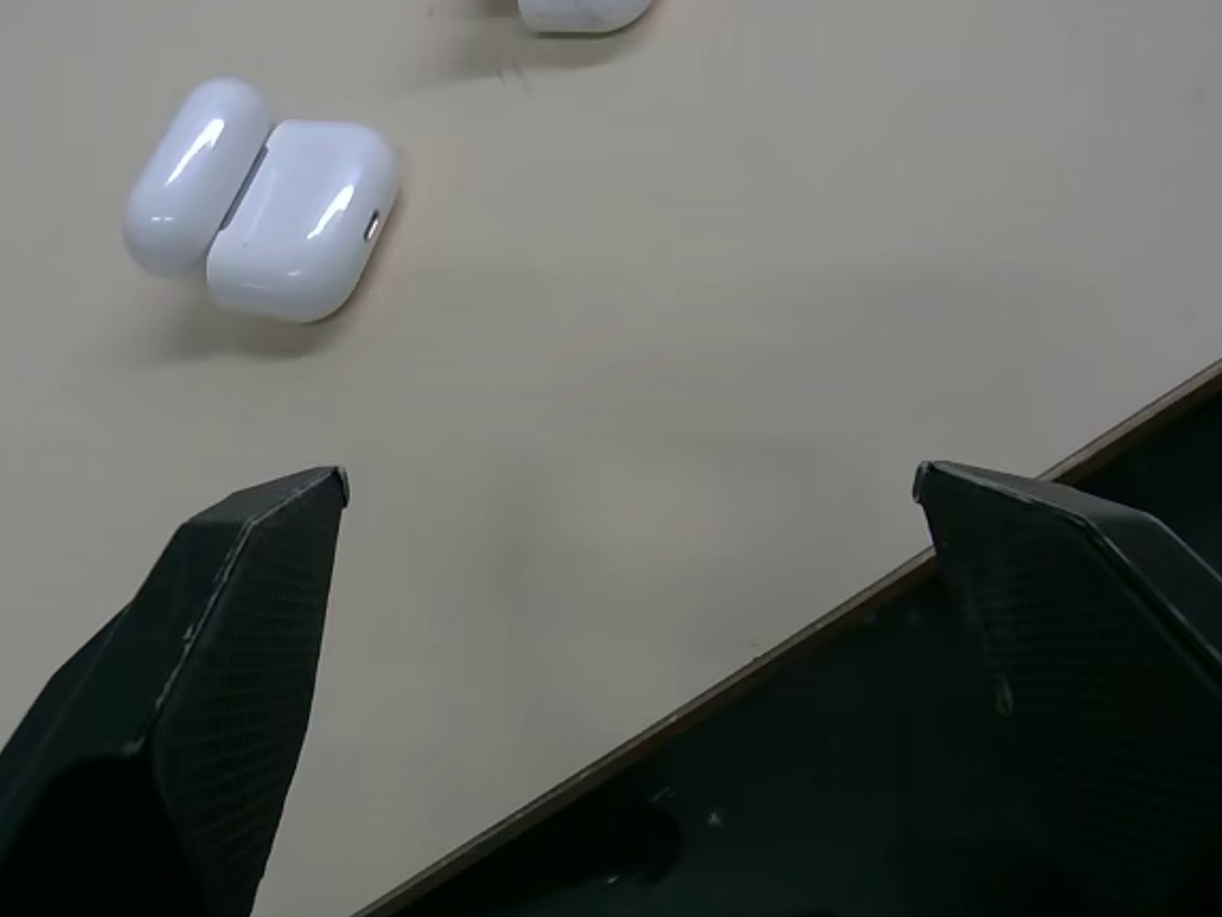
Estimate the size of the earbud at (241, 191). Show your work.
Physical span: about 5.1 cm
Endpoints: (155, 151), (369, 251)
Span in pixels = sqrt((369 - 155)^2 + (251 - 151)^2) = 236 px
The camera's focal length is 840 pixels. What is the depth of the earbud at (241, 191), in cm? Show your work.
Distance from the camera = focal length * physical span / span in pixels = 840 * 5.1 / 236 = 18.2 cm
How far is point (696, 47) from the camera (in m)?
0.20
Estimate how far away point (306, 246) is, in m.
0.18
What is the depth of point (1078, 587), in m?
0.07
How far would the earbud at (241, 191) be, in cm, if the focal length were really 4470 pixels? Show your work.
Distance from the camera = focal length * physical span / span in pixels = 4470 * 5.1 / 236 = 96.6 cm
